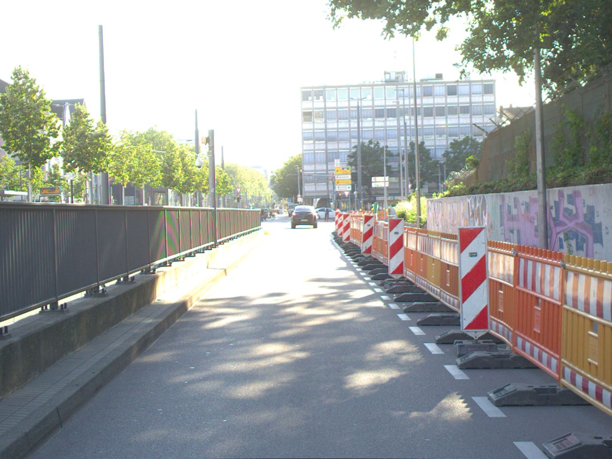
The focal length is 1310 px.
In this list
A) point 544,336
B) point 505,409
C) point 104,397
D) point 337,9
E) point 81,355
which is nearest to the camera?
point 505,409

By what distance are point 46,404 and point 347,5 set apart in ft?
85.7

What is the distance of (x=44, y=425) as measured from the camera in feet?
27.0

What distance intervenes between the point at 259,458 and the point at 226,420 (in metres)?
1.40

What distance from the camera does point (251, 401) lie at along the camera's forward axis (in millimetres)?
10205

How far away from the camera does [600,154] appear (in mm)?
27403

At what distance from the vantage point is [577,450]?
303 inches

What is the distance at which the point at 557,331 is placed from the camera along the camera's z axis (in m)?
10.5

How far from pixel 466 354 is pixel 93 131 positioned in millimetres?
41733

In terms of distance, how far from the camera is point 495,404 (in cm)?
994

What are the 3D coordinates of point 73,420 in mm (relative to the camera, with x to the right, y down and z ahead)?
(-1602, 1308, 9044)

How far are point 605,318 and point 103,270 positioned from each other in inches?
279

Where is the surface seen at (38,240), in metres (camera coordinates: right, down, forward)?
(-2.26, 0.09, 11.08)

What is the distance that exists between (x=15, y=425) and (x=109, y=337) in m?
5.31

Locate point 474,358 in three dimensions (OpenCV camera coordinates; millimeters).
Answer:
(1594, 1218, 12389)

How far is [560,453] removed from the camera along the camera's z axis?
773 centimetres

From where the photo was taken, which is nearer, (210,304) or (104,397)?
(104,397)

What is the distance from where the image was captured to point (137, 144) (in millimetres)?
63606

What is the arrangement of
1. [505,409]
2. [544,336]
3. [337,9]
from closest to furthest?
[505,409] < [544,336] < [337,9]

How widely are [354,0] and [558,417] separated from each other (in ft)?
80.7

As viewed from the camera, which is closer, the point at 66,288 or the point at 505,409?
the point at 505,409

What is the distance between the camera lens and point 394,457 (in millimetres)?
8006

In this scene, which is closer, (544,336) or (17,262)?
(17,262)
